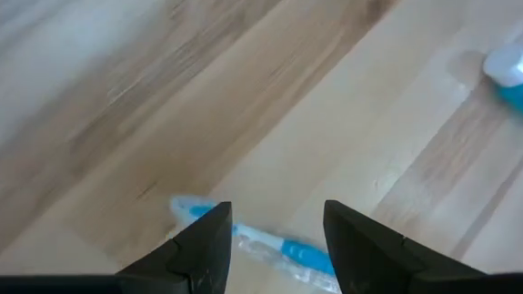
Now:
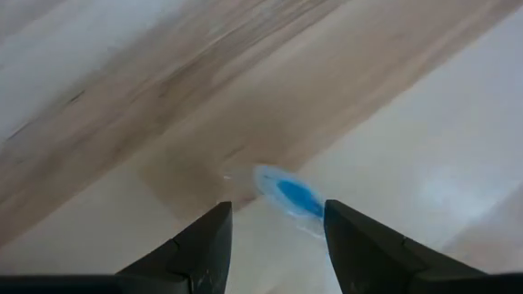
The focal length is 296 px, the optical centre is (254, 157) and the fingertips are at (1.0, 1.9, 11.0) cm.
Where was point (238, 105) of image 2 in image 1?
[145, 147]
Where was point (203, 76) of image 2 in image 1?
[107, 131]
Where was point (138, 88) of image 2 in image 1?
[51, 148]
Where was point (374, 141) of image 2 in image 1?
[271, 159]
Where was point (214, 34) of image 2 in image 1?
[113, 93]
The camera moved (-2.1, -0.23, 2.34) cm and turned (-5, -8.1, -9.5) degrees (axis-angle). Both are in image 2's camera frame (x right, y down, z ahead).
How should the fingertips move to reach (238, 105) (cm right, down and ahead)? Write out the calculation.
In image 1: (145, 147)
Lens distortion: small
With the camera's turn undone = (145, 147) rotated by (5, 8.1, 9.5) degrees = (195, 108)
Shift in x = 195 - 238 = -43 px
Pixels from centre = 195 - 254 = -59 px
Depth = (focal length * move right - pixels from centre * move ahead) / shift = (296 * (-2.1) - (-59) * 2.34) / (-43) = (-621.6 - (-138.06)) / (-43) = -483.54 / (-43) = 11.2 cm
Right of the camera = (x - centre x) * depth / focal length = (238 - 254) * 11.2 / 296 = -0.6 cm
Down from the camera = (y - centre y) * depth / focal length = (105 - 157) * 11.2 / 296 = -2.0 cm
From the fingertips = (right, down, depth) - fingertips = (-0.6, -2.0, 11.2) - (1.0, 1.9, 11.0) = (-1.6, -3.9, 0.2) cm
Would the fingertips close on that exact spot? no
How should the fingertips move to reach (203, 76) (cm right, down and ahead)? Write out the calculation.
In image 1: (107, 131)
Lens distortion: small
With the camera's turn undone = (107, 131) rotated by (5, 8.1, 9.5) degrees = (162, 87)
Shift in x = 162 - 203 = -41 px
Pixels from centre = 162 - 254 = -92 px
Depth = (focal length * move right - pixels from centre * move ahead) / shift = (296 * (-2.1) - (-92) * 2.34) / (-41) = (-621.6 - (-215.28)) / (-41) = -406.32 / (-41) = 9.9 cm
Right of the camera = (x - centre x) * depth / focal length = (203 - 254) * 9.9 / 296 = -1.7 cm
Down from the camera = (y - centre y) * depth / focal length = (76 - 157) * 9.9 / 296 = -2.7 cm
From the fingertips = (right, down, depth) - fingertips = (-1.7, -2.7, 9.9) - (1.0, 1.9, 11.0) = (-2.7, -4.6, -1.1) cm
Would the fingertips close on that exact spot? no
